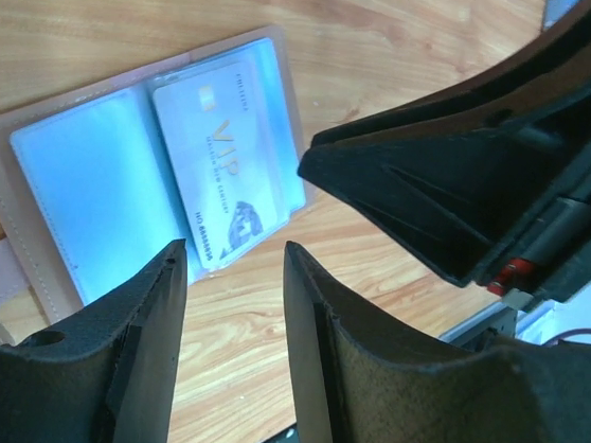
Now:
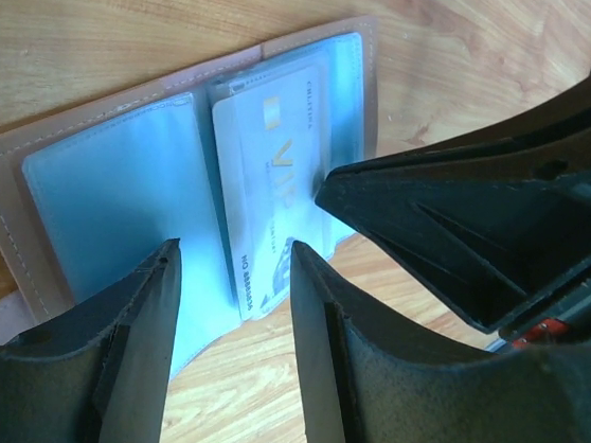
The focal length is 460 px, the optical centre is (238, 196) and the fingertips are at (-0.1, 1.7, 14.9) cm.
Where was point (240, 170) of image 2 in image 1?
[183, 142]
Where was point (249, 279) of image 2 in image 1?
[205, 232]
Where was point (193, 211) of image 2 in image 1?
[149, 176]
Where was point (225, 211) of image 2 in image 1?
[175, 175]
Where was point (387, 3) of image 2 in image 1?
[295, 9]
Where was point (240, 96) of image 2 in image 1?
[176, 85]
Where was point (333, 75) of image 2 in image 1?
[260, 68]
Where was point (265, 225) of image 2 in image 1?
[213, 188]
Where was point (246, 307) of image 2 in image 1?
[205, 257]
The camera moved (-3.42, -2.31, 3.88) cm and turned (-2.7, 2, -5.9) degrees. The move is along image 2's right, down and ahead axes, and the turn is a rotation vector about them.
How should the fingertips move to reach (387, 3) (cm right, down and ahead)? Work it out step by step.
Match in image 1: (295, 9)
Lens distortion: small
Corrected for the turn = (295, 9) rotated by (2.7, -2, 5.9) degrees = (300, -10)
Shift in x = 300 - 387 = -87 px
Pixels from centre = 300 - 238 = 62 px
Depth = (focal length · move right - pixels from centre · move ahead) / shift = (460 · (-3.42) - 62 · 3.88) / (-87) = (-1573.2 - 240.56) / (-87) = -1813.76 / (-87) = 20.8 cm
Right of the camera = (x - centre x) · depth / focal length = (387 - 238) · 20.8 / 460 = 6.7 cm
Down from the camera = (y - centre y) · depth / focal length = (3 - 196) · 20.8 / 460 = -8.7 cm
Offset = (right, down, depth) - fingertips = (6.7, -8.7, 20.8) - (-0.1, 1.7, 14.9) = (6.8, -10.4, 5.9) cm
Is that point where the fingertips would close? no
